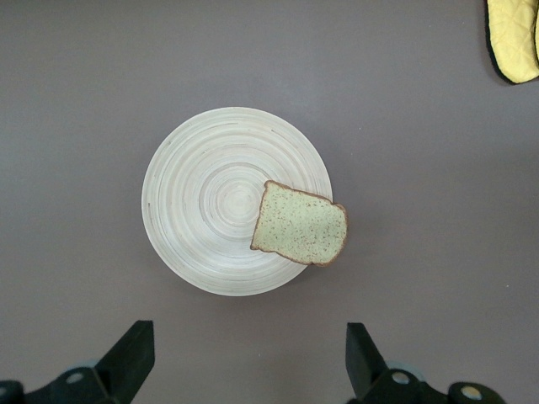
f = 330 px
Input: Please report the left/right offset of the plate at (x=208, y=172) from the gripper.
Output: Left: 9.3 centimetres.
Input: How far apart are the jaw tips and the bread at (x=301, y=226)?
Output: Approx. 34.3 centimetres.
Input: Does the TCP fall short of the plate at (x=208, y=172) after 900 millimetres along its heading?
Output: No.
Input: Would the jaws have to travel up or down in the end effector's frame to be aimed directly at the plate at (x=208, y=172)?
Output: Up.
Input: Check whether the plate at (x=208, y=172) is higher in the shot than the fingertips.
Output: Yes.
